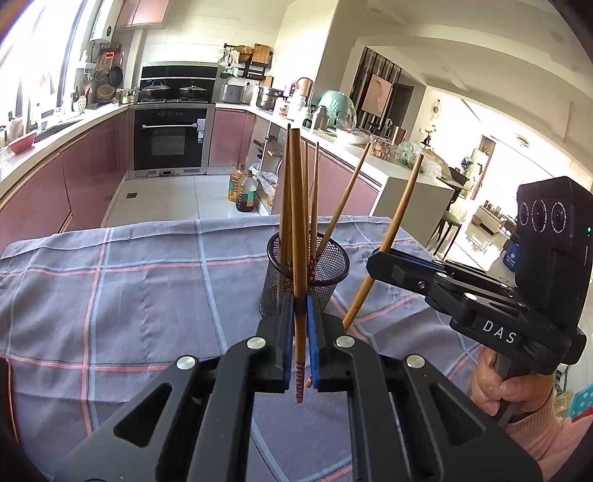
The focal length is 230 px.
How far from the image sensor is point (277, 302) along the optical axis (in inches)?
9.55

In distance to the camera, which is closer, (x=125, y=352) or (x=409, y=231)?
(x=125, y=352)

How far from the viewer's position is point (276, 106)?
1.74 m

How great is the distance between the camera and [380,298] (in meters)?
0.34

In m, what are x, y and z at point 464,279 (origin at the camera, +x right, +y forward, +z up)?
(0.120, 0.132, -0.028)

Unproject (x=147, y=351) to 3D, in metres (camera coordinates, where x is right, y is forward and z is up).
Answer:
(-0.161, 0.183, -0.118)

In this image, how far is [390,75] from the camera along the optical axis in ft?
9.49

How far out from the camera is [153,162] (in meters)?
1.88

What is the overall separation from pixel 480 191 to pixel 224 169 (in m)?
6.13

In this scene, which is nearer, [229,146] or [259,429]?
[259,429]

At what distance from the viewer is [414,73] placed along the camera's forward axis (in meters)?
2.99

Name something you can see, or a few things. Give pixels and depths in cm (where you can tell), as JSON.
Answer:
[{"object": "black mesh cup", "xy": [308, 274]}, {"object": "grey checked tablecloth", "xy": [130, 282], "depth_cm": 24.1}, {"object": "oven", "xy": [171, 137], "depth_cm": 182.7}]

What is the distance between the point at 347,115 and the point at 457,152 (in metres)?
4.91

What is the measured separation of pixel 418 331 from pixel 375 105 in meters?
3.82

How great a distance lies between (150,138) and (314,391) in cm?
238.9

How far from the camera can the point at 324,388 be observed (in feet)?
0.22

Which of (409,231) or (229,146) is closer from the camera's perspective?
(409,231)

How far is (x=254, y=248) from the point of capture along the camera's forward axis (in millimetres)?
367
